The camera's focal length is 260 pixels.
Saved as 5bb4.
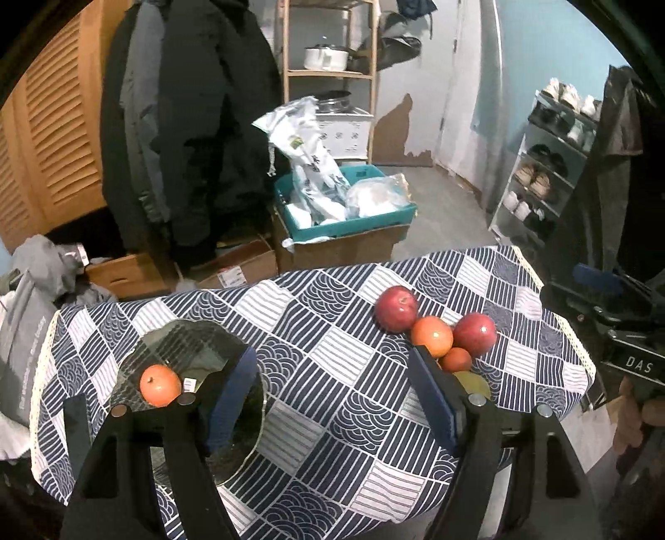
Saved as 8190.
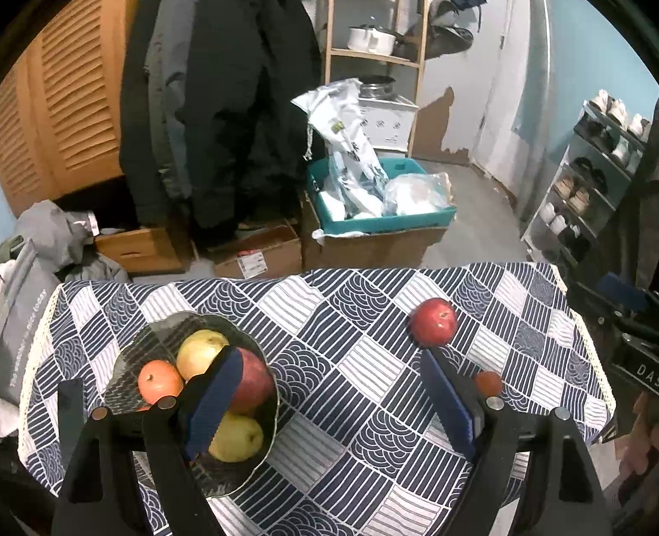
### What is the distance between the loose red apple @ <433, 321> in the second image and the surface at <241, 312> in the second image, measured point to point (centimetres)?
26.6 centimeters

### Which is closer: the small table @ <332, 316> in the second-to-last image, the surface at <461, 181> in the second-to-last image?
The small table @ <332, 316> in the second-to-last image

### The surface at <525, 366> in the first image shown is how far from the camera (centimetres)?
34.2 centimeters

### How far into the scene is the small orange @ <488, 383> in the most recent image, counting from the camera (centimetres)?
28.4 centimeters

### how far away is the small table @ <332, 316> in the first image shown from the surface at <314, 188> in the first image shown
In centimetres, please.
37.4 centimeters

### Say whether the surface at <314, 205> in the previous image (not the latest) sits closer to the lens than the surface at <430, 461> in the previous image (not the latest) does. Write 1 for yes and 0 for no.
0

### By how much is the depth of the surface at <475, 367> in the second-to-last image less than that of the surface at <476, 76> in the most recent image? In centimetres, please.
85.0 centimeters

